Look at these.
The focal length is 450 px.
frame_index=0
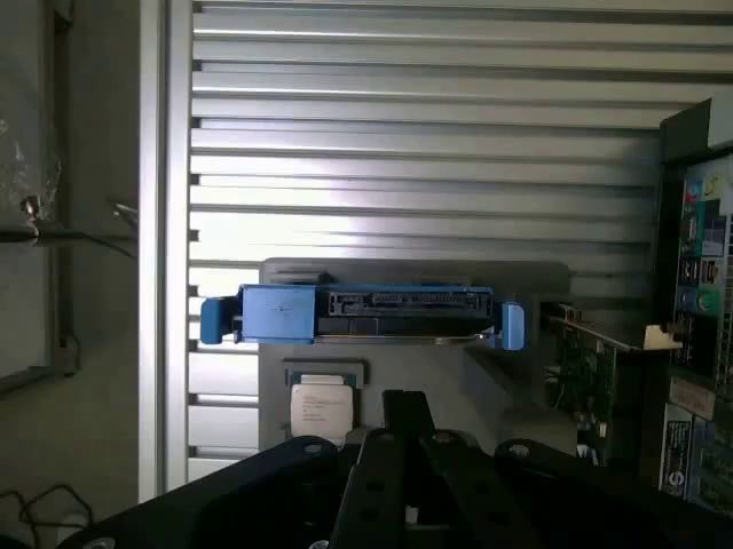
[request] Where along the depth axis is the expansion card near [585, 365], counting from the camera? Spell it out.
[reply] twenty-six centimetres
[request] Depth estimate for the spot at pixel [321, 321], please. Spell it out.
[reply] seventeen centimetres
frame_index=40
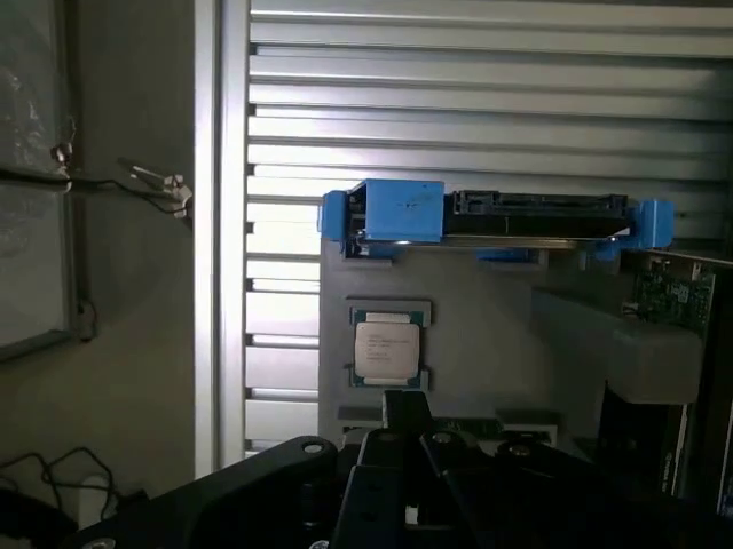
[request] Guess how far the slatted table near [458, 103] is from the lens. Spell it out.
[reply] thirty centimetres
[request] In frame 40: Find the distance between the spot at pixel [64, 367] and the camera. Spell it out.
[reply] one hundred eighteen centimetres
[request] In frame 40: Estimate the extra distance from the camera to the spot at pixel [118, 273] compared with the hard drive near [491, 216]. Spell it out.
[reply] ninety-nine centimetres
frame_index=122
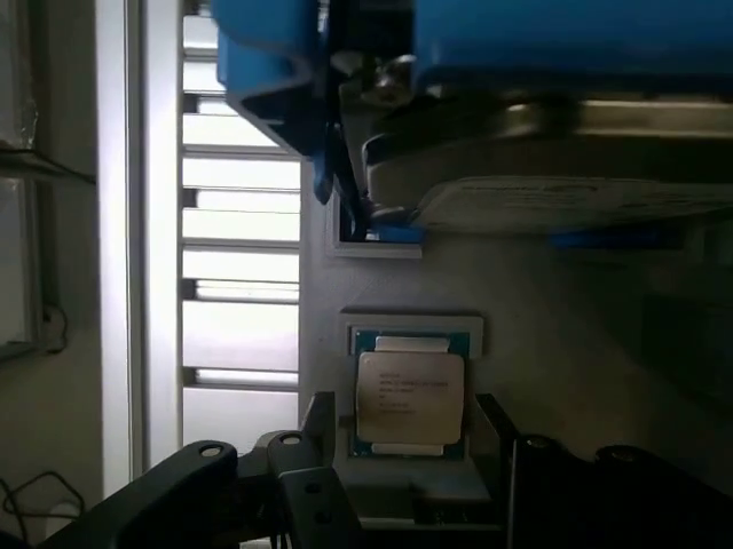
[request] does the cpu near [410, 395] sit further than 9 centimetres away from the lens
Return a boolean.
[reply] true
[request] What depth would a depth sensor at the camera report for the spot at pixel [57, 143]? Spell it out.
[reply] ninety-seven centimetres
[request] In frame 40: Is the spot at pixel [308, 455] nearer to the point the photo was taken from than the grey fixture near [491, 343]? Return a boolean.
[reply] true
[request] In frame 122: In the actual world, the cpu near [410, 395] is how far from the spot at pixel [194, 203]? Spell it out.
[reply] twelve centimetres
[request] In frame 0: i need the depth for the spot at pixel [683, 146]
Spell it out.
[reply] twenty-eight centimetres
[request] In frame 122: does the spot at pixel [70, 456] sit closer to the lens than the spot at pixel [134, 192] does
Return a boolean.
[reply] false
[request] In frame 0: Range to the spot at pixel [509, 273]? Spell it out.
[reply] thirty-two centimetres
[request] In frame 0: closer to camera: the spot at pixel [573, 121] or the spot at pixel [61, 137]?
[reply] the spot at pixel [573, 121]
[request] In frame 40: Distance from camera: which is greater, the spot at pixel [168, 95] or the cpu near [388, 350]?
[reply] the spot at pixel [168, 95]
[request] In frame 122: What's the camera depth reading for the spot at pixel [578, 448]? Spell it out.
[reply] nineteen centimetres
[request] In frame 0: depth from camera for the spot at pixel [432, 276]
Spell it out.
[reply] thirty-two centimetres
